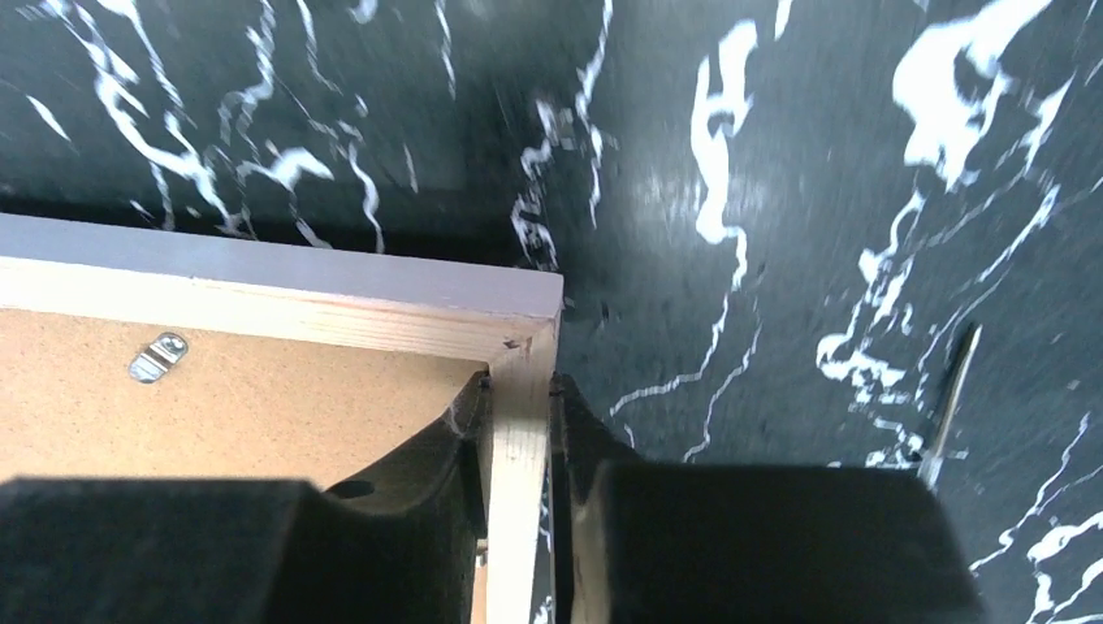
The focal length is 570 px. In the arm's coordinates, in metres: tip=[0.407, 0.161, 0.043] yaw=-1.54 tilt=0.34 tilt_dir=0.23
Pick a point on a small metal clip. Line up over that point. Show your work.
Small metal clip: pixel (167, 350)
Spot straight below the gripper: (522, 384)
Gap right in the image ~ -0.109 m
Gap up in the image ~ -0.004 m
Image right, in the arm's axes = (cos(yaw), sin(yaw)) = (cos(-1.54), sin(-1.54)) = (0.031, -1.000)
Image up, in the arm's axes = (-sin(yaw), cos(yaw)) = (1.000, 0.031)
Move = gap right * image right + gap up * image up = -0.109 * (0.031, -1.000) + (-0.004) * (1.000, 0.031) = (-0.007, 0.109) m
New position = tip + move = (0.407, 0.161) + (-0.007, 0.109) = (0.400, 0.270) m
Distance to move = sqrt((-0.007)**2 + 0.109**2) = 0.109 m
Lined up before the move (within 0.02 m)? 0.109 >= 0.02, so no
